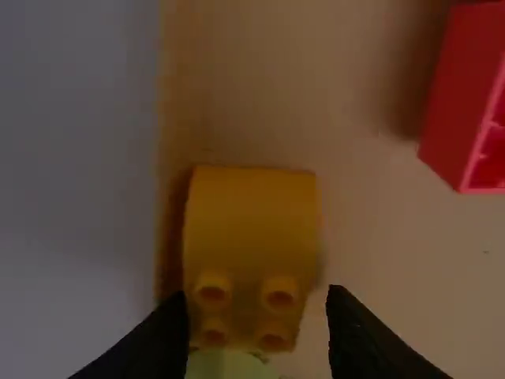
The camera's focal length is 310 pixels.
- Do I correct left or right to get aligned with the red block at pixel x=465, y=102?
= right
- In this picture, how far from the camera is the red block at pixel x=465, y=102? Report lengths in cm. Just the number.
= 5.9
- Tell me the gap between the fingertips and the curved yellow block at pixel x=251, y=213. Report lengths in cm. Just the number.
= 3.4
